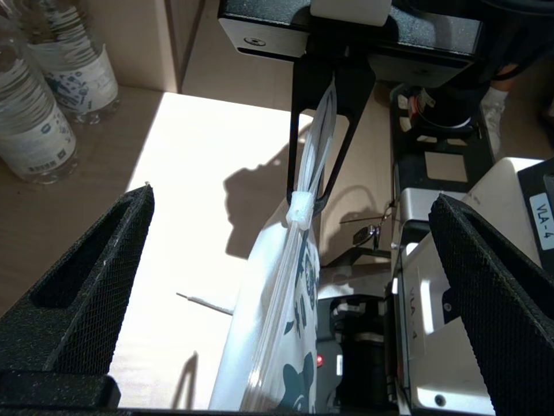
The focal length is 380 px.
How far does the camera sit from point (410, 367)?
0.441 metres

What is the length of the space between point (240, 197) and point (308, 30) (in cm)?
23.5

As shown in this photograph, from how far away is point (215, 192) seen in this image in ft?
1.314

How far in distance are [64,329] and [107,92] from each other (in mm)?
400

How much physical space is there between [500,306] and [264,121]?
398 mm

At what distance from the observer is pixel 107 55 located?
1.299 feet

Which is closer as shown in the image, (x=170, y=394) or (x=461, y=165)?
(x=170, y=394)

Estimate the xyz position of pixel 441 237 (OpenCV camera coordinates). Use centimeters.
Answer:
(5.0, 0.9, 11.6)

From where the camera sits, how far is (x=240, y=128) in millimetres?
449

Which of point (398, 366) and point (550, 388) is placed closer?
point (550, 388)

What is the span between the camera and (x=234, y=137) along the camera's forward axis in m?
0.441

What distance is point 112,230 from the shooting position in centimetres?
9.7

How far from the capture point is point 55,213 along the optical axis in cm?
36.6

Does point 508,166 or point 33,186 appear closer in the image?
point 508,166

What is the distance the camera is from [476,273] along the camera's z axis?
0.318 ft

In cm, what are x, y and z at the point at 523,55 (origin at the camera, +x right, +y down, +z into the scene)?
(31.0, -19.2, 48.5)

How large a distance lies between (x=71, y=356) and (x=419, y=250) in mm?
446

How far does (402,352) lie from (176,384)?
28.5 cm

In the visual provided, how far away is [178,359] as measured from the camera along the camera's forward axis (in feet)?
1.028

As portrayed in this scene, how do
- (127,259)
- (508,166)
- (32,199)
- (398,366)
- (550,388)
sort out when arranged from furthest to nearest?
(398,366) > (32,199) > (508,166) > (127,259) > (550,388)

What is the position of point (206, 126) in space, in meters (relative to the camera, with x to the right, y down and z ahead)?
(-0.084, -0.097, 0.444)

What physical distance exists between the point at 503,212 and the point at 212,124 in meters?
0.312

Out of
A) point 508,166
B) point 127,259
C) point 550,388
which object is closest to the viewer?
point 550,388
